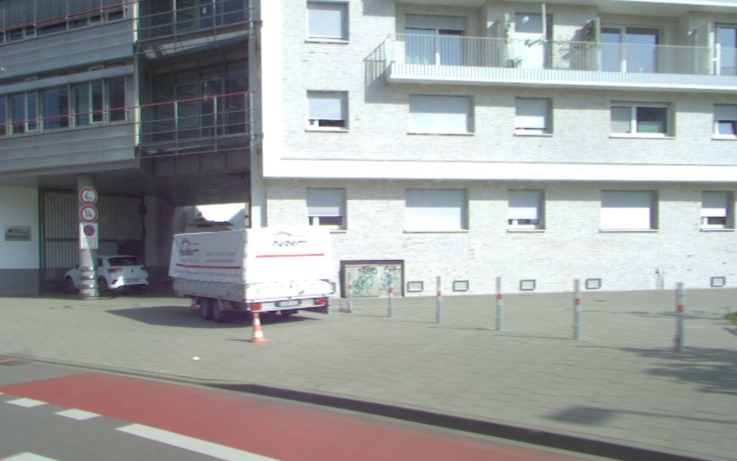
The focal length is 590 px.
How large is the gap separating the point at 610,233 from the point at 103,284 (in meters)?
18.7

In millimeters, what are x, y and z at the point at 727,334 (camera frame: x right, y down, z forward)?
(6505, 1846, 11283)

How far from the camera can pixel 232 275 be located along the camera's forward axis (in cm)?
1249

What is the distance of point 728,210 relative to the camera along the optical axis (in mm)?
23199

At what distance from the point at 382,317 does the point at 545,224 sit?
990 cm

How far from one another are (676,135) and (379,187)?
425 inches

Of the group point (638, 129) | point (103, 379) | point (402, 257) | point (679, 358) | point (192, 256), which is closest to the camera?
point (103, 379)

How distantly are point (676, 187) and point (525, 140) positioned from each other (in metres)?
6.29

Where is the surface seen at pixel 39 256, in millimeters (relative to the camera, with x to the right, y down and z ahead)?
(-13871, 1041, 23662)

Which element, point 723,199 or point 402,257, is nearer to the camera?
point 402,257

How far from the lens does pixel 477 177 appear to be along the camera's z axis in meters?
20.2

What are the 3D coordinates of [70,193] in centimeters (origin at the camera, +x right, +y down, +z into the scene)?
(-1298, -155, 2467)

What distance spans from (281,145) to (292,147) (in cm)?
36

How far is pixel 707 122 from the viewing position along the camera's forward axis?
2229 centimetres

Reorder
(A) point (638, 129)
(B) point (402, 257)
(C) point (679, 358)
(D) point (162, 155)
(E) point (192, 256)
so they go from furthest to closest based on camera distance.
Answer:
(A) point (638, 129), (B) point (402, 257), (D) point (162, 155), (E) point (192, 256), (C) point (679, 358)

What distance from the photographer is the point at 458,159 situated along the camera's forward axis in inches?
794

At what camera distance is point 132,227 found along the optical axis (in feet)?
87.7

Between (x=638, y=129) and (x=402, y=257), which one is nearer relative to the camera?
(x=402, y=257)

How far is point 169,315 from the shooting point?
578 inches

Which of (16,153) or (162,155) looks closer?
(162,155)

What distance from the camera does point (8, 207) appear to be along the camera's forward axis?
75.0ft

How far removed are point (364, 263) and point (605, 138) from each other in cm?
933

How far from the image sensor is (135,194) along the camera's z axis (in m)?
26.9
